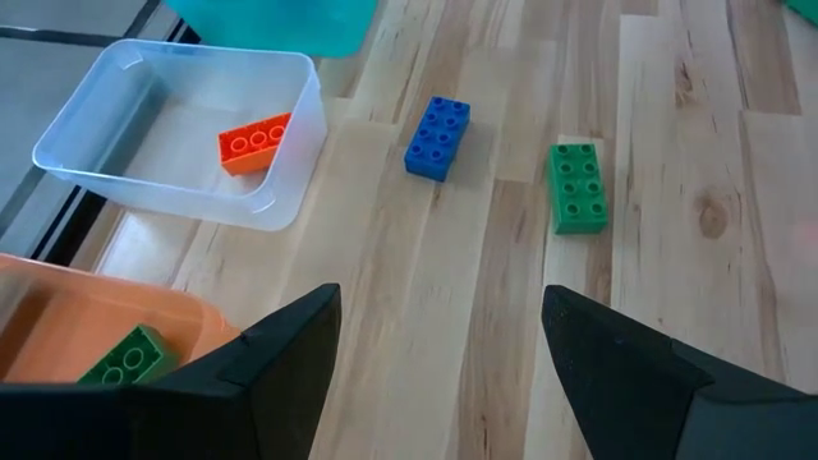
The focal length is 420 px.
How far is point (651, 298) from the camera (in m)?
0.264
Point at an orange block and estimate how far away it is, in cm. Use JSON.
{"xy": [248, 142], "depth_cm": 32.9}
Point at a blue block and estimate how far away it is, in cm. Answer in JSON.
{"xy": [444, 122], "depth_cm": 31.7}
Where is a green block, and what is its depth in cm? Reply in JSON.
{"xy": [578, 191], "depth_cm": 28.1}
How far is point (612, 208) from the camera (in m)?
0.293
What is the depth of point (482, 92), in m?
0.350
